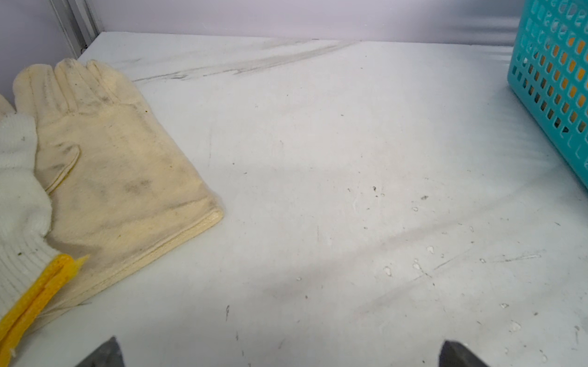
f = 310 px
Q: If I drew a straight line from the spot at (517, 273) to the spot at (177, 139), how long would it be? Give it in cm. Number only.
A: 25.5
Q: How far from the camera would you say the spot at (535, 117) is? Give it in cm. Number only.
A: 28.0
Q: Compare the spot at (439, 130) with the cream glove located at (116, 162): which one is closer to the camera?
A: cream glove located at (116, 162)
